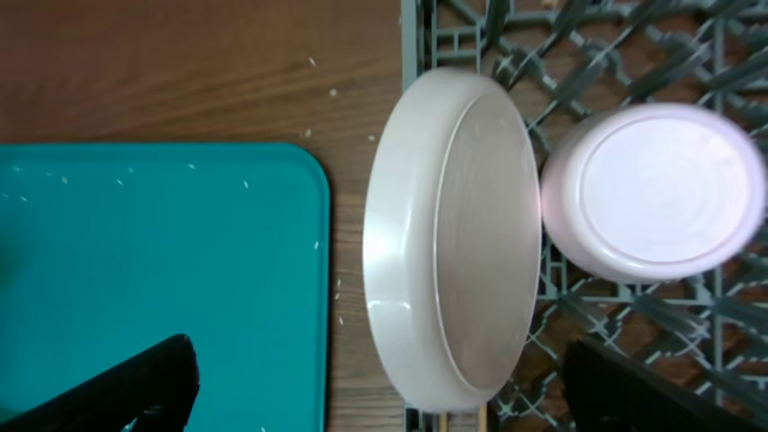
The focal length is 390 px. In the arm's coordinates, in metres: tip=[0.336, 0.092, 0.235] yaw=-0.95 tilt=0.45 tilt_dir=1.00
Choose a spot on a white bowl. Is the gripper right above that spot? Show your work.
White bowl: at (654, 174)
Going straight down, the gripper lands at: (405, 305)
Offset right in the picture: about 0.126 m
Offset up in the picture: about 0.056 m
Picture right, in the arm's axes = (cos(yaw), sin(yaw)) = (cos(-0.95), sin(-0.95)) = (0.582, -0.813)
Picture up, in the arm's axes = (-sin(yaw), cos(yaw)) = (0.813, 0.582)
Move = offset right * picture right + offset up * picture up = 0.126 * (0.582, -0.813) + 0.056 * (0.813, 0.582) = (0.119, -0.070) m
Goal = tip + move = (0.336, 0.092) + (0.119, -0.070) = (0.455, 0.022) m
Distance to move = sqrt(0.119^2 + (-0.070)^2) = 0.138 m
Lined up (within 0.02 m)? 0.138 >= 0.02, so no
